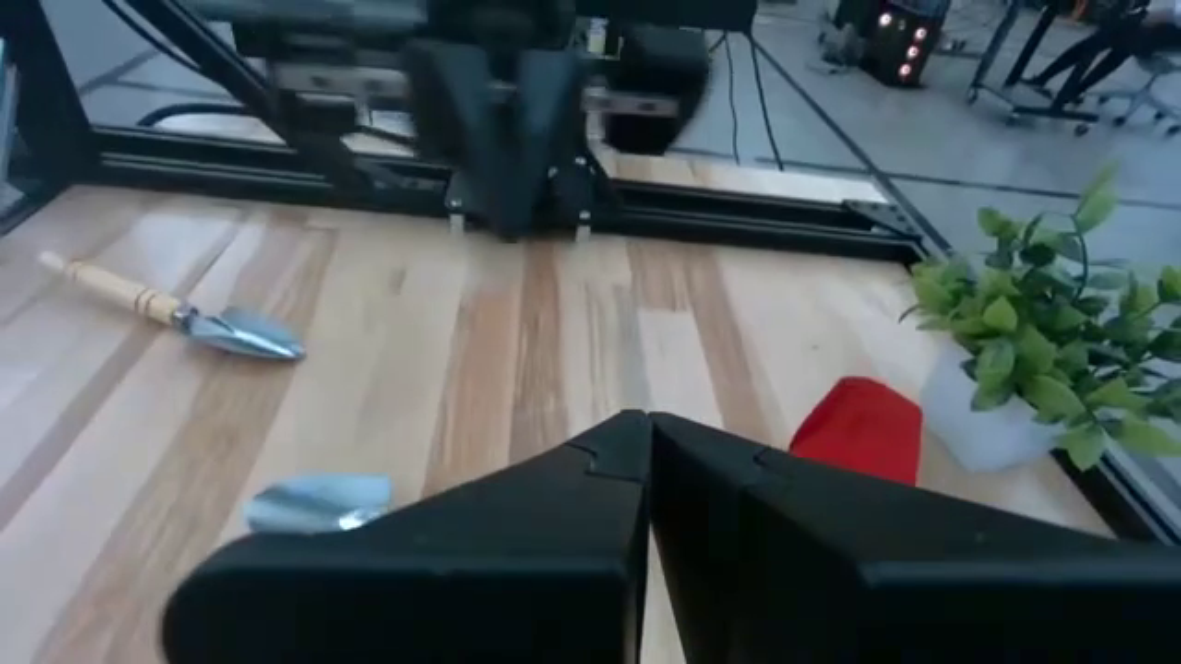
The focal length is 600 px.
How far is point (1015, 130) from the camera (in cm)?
404.6
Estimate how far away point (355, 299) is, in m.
0.419
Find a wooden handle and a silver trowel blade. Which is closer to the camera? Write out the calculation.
Wooden handle: pixel (130, 294), depth ≈ 36.7 cm
Silver trowel blade: pixel (329, 500), depth ≈ 29.2 cm
Comparison: 29.2 < 36.7
Answer: silver trowel blade
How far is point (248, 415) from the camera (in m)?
0.331
